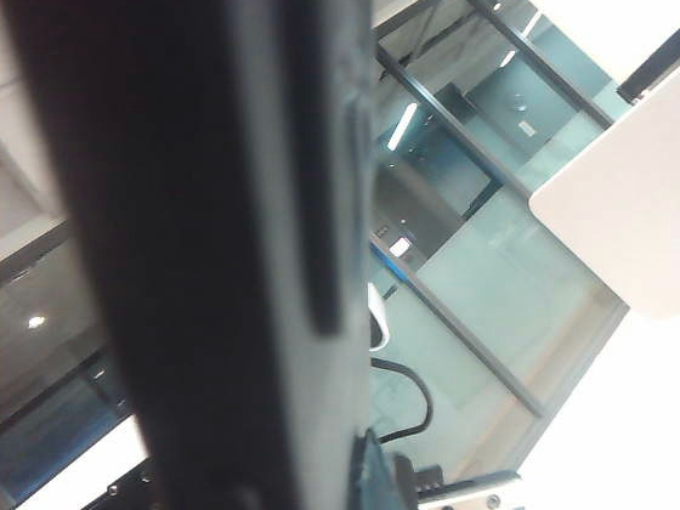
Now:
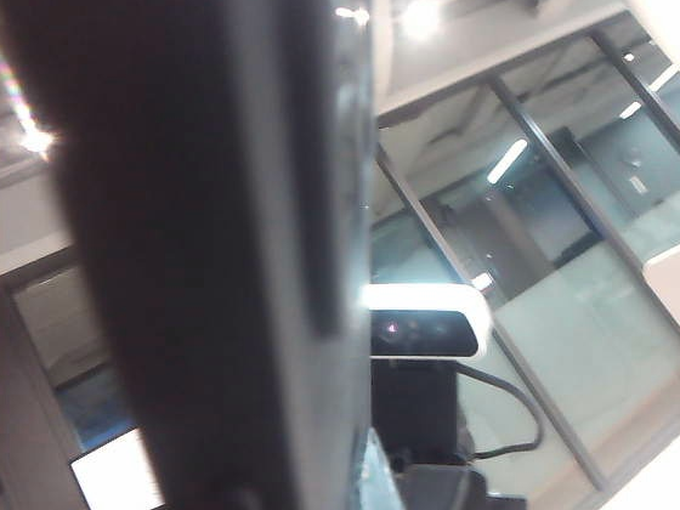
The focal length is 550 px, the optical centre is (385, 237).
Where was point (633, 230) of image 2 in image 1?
[529, 171]
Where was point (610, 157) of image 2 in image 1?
[497, 106]
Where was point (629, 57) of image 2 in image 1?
[497, 7]
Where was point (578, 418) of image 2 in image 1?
[510, 356]
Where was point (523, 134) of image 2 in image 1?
[412, 97]
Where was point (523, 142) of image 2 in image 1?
[414, 105]
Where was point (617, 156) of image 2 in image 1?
[503, 104]
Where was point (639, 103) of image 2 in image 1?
[513, 51]
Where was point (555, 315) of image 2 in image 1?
[473, 265]
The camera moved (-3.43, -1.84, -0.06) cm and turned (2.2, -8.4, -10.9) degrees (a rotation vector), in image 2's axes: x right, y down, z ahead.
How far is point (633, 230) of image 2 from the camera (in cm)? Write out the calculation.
Same point in image 1: (529, 171)
Lens distortion: small
Without the rotation = (529, 171) rotated by (-2.2, 8.4, 10.9) degrees = (627, 227)
Disparity in x = 627 − 633 = -6 px, too small to triangulate
Estimated depth ≈ 367.3 cm
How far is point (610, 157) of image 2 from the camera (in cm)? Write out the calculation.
Same point in image 1: (497, 106)
Lens distortion: small
Without the rotation = (497, 106) rotated by (-2.2, 8.4, 10.9) degrees = (605, 155)
Disparity in x = 605 − 610 = -5 px, too small to triangulate
Estimated depth ≈ 383.5 cm
